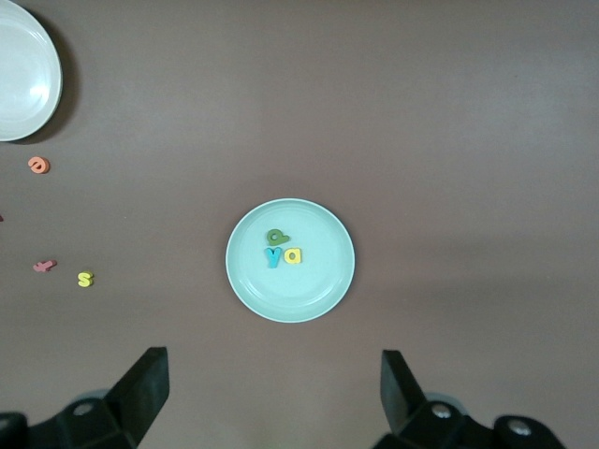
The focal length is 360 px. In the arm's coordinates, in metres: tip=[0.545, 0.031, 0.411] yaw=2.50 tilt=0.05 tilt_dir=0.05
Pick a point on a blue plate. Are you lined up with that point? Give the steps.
Blue plate: at (294, 278)
Going straight down, the gripper lands at: (302, 225)
Gap right in the image ≈ -0.013 m
Gap up in the image ≈ -0.086 m
Image right, in the arm's axes = (cos(yaw), sin(yaw)) = (cos(2.50), sin(2.50)) = (-0.801, 0.598)
Image up, in the arm's axes = (-sin(yaw), cos(yaw)) = (-0.598, -0.801)
Move = gap right * image right + gap up * image up = -0.013 * (-0.801, 0.598) + (-0.086) * (-0.598, -0.801) = (0.062, 0.061) m
Goal = tip + move = (0.545, 0.031) + (0.062, 0.061) = (0.607, 0.092) m
Distance to move = sqrt(0.062^2 + 0.061^2) = 0.087 m
Lined up (within 0.02 m)? 0.087 >= 0.02, so no
